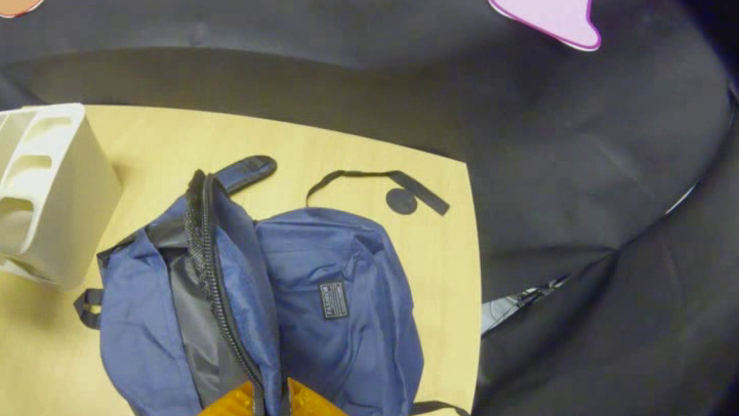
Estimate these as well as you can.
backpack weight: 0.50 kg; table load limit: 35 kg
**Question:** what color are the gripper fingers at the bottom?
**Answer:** orange

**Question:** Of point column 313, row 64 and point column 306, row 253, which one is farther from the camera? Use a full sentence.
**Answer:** Seen from the camera, of point column 306, row 253 and point column 313, row 64 the further one is point column 313, row 64.

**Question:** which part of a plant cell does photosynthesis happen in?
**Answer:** the chloroplast

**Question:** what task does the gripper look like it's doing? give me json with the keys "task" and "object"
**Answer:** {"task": "handling or reaching into a bag", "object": "backpack"}

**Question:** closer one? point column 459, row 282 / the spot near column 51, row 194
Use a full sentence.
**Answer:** Measured from the camera, the closer of point column 459, row 282 and the spot near column 51, row 194 is the spot near column 51, row 194.

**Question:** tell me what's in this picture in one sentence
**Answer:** a blue backpack lies unzipped on a light wooden table next to a cream container with slots, with black sheeting all around and orange gripper fingers at the bottom edge.

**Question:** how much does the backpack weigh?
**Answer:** the backpack weighs 0.50 kg.

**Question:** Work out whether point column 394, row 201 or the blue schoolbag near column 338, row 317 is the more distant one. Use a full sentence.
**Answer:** Of point column 394, row 201 and the blue schoolbag near column 338, row 317, the more distant from the viewpoint is point column 394, row 201.

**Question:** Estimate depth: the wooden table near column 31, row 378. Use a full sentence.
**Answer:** Relative to the camera, the wooden table near column 31, row 378 sits at a depth of 0.238 meters.

